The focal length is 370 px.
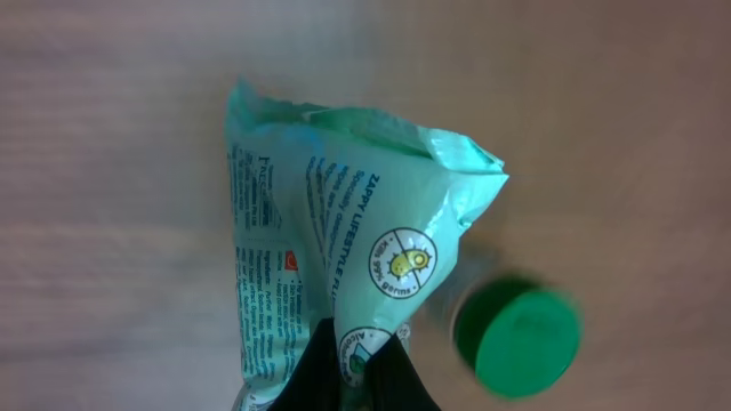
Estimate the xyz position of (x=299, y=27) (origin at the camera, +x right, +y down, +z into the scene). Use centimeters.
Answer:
(-3.4, -9.6, 20.2)

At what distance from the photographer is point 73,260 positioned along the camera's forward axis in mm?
204

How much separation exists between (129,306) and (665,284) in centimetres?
42.9

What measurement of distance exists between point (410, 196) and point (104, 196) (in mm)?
192

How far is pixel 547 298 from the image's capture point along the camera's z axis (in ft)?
0.608

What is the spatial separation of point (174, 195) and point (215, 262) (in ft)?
0.151

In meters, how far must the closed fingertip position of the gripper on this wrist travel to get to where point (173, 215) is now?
0.161

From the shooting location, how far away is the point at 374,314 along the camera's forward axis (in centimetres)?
7.6

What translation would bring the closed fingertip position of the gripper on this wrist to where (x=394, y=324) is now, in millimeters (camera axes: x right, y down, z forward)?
(7, -9, -17)

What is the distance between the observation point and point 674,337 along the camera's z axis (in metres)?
0.355

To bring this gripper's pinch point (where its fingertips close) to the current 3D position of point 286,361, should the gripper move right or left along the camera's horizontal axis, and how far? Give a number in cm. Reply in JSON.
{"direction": "left", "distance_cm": 2.2}

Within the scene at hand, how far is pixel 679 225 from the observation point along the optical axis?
12.47 inches

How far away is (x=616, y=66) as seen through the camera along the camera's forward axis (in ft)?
0.850

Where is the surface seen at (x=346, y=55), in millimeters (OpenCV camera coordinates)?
(-9, -85, 212)

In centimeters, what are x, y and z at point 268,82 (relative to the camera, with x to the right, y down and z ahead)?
(-5.2, -6.7, 20.5)

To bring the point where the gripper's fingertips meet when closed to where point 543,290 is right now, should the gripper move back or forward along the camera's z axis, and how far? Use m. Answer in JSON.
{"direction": "forward", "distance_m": 0.092}

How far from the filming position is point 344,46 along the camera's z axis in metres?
0.210

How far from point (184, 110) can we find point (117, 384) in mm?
176

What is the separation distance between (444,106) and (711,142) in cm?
24.2

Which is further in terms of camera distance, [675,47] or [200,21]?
[675,47]

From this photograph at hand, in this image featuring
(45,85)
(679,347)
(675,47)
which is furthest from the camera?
(679,347)

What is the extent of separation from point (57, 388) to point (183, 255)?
111 mm

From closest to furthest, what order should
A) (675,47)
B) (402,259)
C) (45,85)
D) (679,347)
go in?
(402,259) < (45,85) < (675,47) < (679,347)

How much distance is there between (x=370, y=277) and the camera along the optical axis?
78 mm

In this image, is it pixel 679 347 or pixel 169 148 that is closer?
pixel 169 148

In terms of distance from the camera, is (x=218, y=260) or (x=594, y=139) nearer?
(x=218, y=260)

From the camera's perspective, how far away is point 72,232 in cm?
20.0
